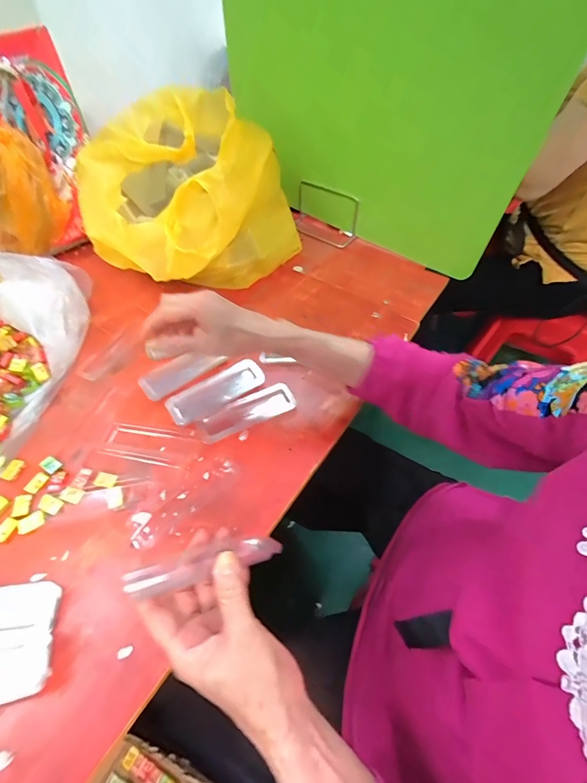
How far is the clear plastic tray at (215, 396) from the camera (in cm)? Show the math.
Edges: (172, 418), (262, 370)
Actual size ≈ 14.6 cm
Size in pixels = √((262 − 172)² + (418 − 370)²) = 102 px
Focal length ≈ 350 px
Distance from the camera = focal length × actual size ÷ size in pixels = 350 × 14.6 ÷ 102 = 50.1 cm
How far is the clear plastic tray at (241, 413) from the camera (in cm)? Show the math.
Edges: (198, 431), (292, 394)
Actual size ≈ 14.2 cm
Size in pixels = √((292 − 198)² + (431 − 394)²) = 101 px
Distance from the camera = focal length × actual size ÷ size in pixels = 350 × 14.2 ÷ 101 = 49.2 cm
